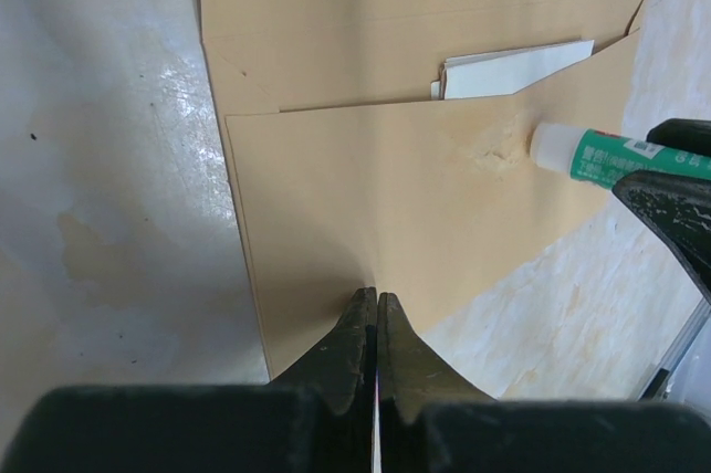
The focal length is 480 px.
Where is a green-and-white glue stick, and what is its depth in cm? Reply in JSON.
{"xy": [586, 154], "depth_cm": 17.1}
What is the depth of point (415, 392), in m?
0.074
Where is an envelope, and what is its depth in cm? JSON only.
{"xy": [326, 46], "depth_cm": 11.5}
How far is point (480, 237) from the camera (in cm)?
19.2
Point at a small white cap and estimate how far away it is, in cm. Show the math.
Position in the image: (557, 137)
Opposite edges: (551, 169), (562, 125)
Span in pixels = sqrt((562 - 551)^2 + (169 - 125)^2) = 45 px
Actual span: about 1.7 cm
Distance = focal length * actual span / span in pixels = 480 * 1.7 / 45 = 18.1 cm
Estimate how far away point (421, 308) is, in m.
0.179
